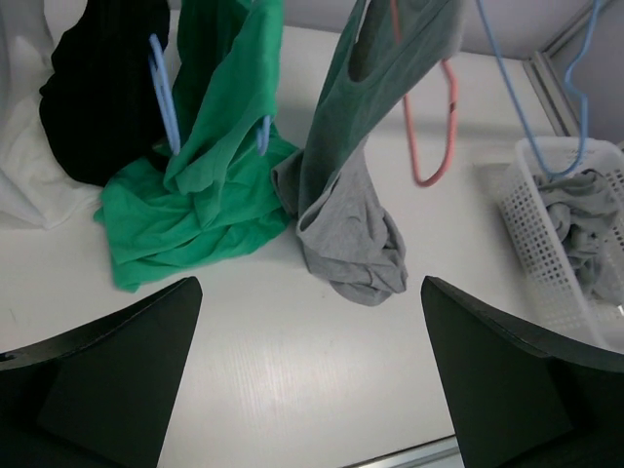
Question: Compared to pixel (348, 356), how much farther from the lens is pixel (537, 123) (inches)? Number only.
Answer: 12.6

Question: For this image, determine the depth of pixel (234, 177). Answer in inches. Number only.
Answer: 17.9

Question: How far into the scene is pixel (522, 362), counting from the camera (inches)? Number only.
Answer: 3.1

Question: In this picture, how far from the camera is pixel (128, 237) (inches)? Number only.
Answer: 17.0

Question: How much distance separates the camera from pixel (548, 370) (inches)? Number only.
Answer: 2.8

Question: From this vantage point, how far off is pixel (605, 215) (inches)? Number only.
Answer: 22.9

